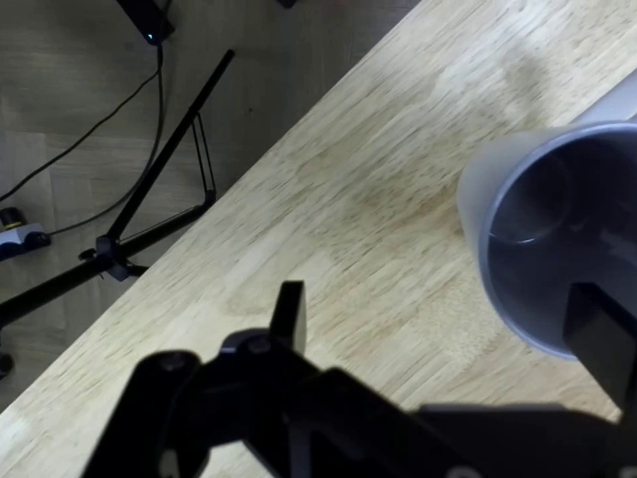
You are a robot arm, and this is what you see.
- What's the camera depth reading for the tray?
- No tray in view, so I can't say.
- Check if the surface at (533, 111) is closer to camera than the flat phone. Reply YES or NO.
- I don't see the flat phone anywhere in the frame.
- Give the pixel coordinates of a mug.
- (610, 226)
